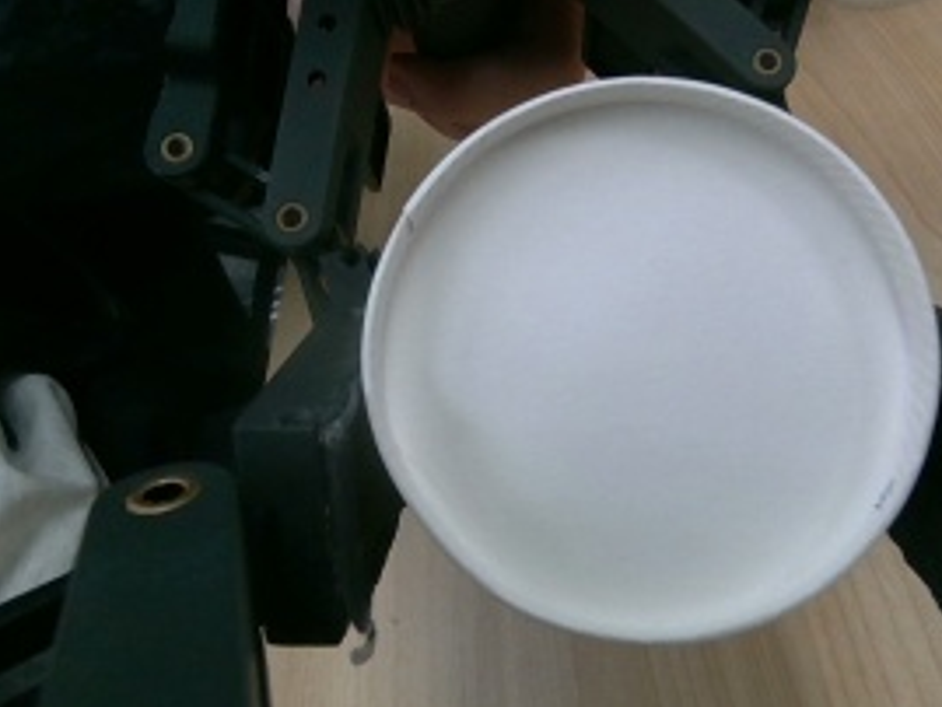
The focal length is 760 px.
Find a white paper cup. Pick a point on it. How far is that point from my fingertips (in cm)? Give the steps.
Where the fingertips would meet: pixel (628, 362), depth: about 11.2 cm
White paper cup: pixel (649, 323), depth: about 7.9 cm
Ahead = object depth - fingertip depth = 7.9 - 11.2 = -3.3 cm
Right of the fingertips: about -0.1 cm
Down from the fingertips: about -0.6 cm
Distance = sqrt(ahead^2 + right^2 + down^2) = sqrt((-3.3)^2 + (-0.1)^2 + (-0.6)^2) = 3.4 cm
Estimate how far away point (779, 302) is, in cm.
7.9
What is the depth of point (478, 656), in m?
0.208
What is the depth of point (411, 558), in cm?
23.6
